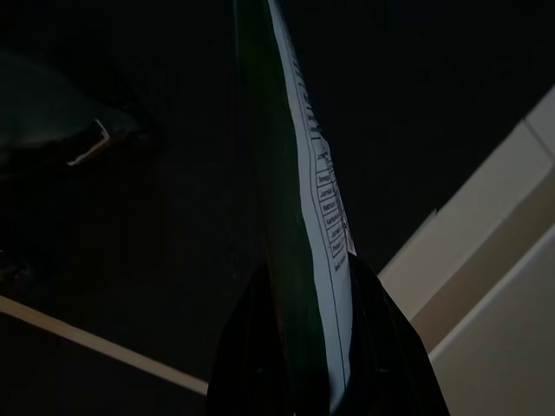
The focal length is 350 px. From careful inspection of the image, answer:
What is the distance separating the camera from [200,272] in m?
0.536

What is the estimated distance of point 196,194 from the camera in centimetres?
51.0

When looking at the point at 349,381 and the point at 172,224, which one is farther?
the point at 172,224

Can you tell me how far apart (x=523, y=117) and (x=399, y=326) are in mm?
674

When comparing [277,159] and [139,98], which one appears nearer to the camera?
[277,159]

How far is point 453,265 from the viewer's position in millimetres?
665

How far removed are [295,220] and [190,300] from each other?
0.517 meters

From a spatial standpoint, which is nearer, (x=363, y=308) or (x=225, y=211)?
(x=363, y=308)

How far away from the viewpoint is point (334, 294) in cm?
6.9

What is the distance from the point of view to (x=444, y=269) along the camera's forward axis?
2.176 ft

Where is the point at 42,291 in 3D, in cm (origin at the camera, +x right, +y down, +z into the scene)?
(-33.7, 12.8, 49.8)

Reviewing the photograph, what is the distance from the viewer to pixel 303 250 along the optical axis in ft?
0.221

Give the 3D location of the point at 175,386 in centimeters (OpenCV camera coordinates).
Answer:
(-16.8, 30.1, 57.0)

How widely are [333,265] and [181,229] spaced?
1.554 feet

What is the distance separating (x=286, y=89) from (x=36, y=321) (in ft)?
1.960

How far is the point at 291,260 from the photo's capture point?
0.221 ft

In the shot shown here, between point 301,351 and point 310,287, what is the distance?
0.040 ft

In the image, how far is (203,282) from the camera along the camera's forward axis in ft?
1.776

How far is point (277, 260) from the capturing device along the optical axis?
0.226 ft

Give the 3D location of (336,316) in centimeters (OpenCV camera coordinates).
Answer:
(1.1, 2.2, 6.8)

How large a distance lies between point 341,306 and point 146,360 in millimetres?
579
